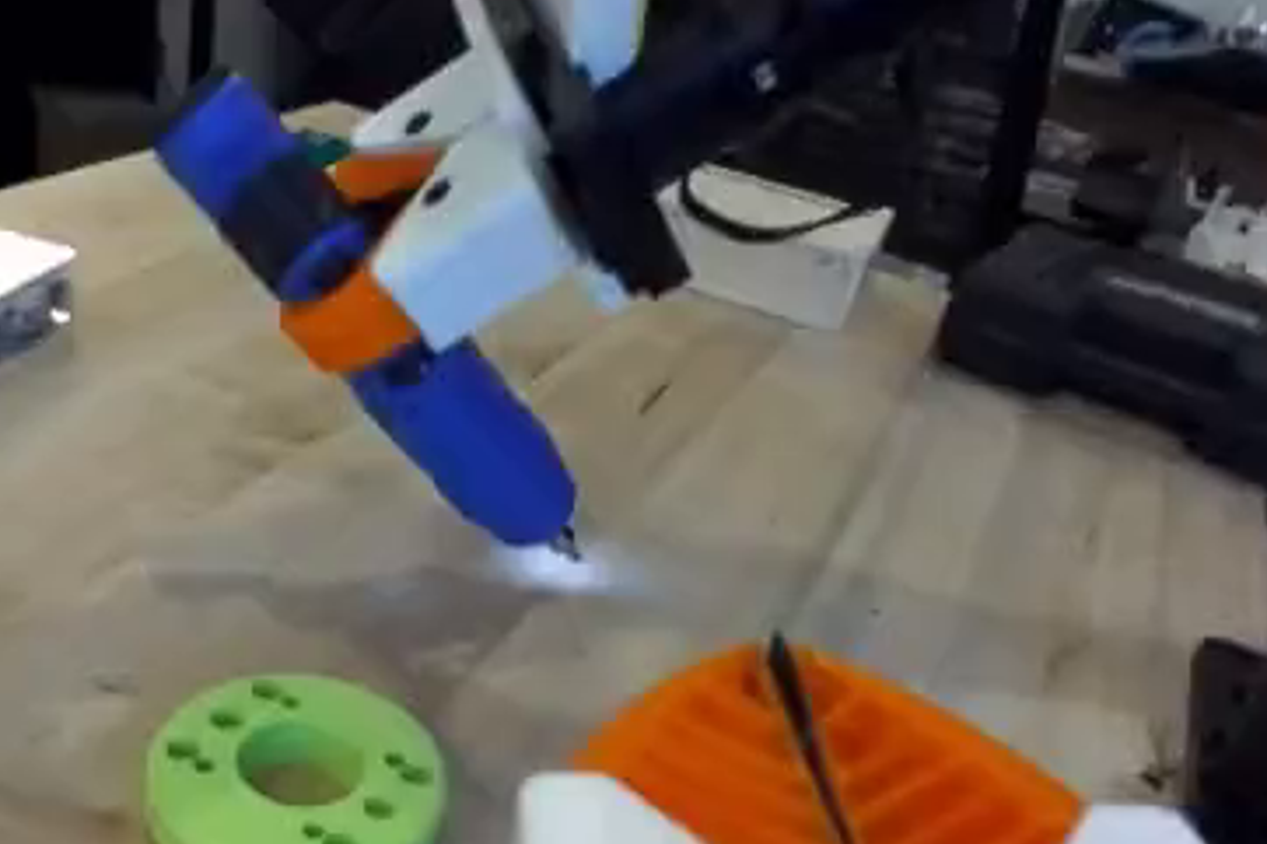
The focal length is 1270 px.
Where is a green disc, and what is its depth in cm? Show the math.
Position in the image: (292, 765)
Opposite edges: (148, 796), (442, 796)
Size in pixels = 442 - 148 = 294 px
True size: about 8.3 cm
Depth = focal length * true size / size in pixels = 1270 * 8.3 / 294 = 35.9 cm
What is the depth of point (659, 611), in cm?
50.6
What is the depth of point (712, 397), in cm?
68.3
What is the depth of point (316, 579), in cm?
48.6
